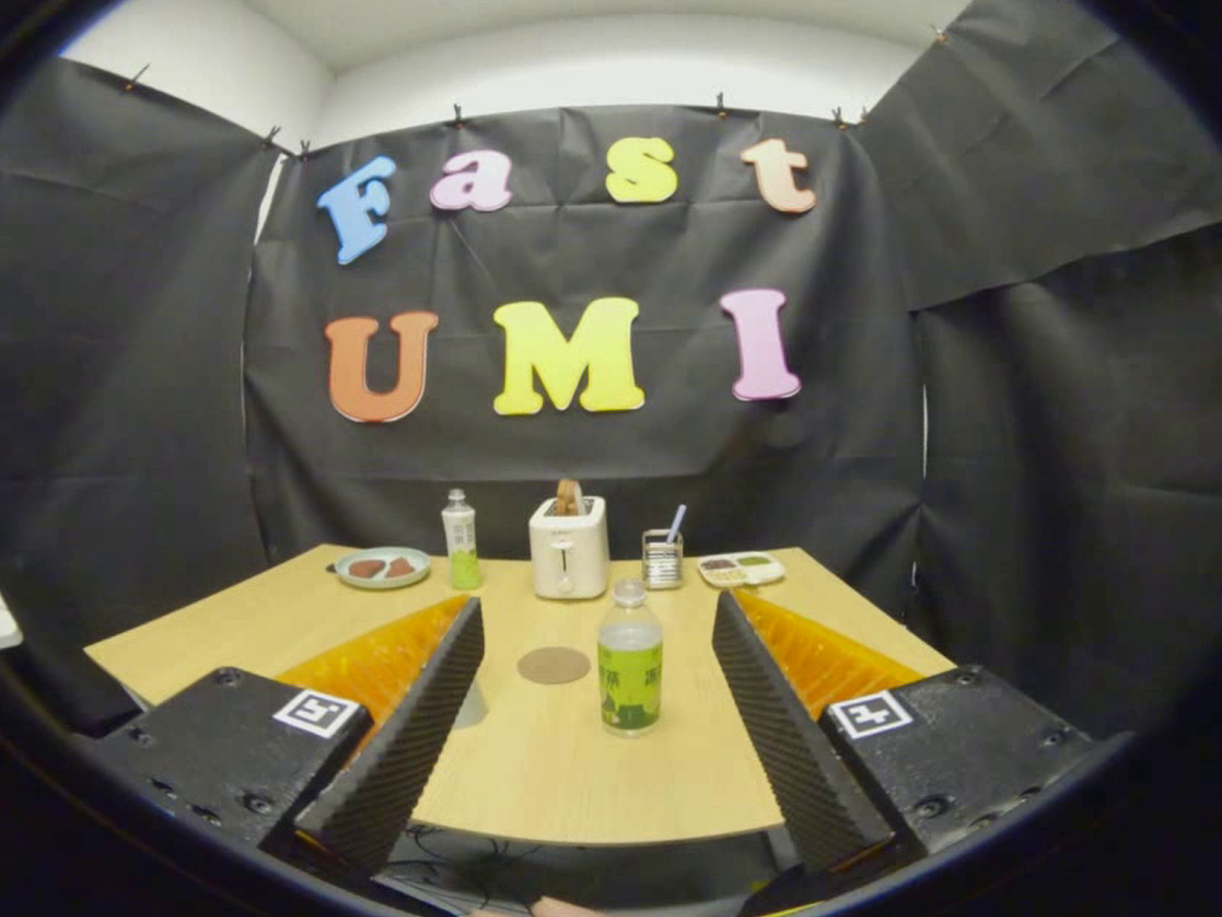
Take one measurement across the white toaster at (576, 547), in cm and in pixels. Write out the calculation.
Actual span ≈ 12.5 cm
Opposite edges: (532, 551), (607, 545)
Apparent span = √((607 - 532)² + (551 - 545)²) = 75 px
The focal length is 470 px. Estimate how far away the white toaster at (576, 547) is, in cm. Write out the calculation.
Depth = focal length · actual span / apparent span = 470 · 12.5 / 75 = 78.3 cm
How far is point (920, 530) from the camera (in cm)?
96.8
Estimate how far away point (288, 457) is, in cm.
102.9
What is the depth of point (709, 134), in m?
1.105
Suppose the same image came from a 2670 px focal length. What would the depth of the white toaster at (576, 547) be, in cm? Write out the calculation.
Depth = focal length · actual span / apparent span = 2670 · 12.5 / 75 = 445.0 cm
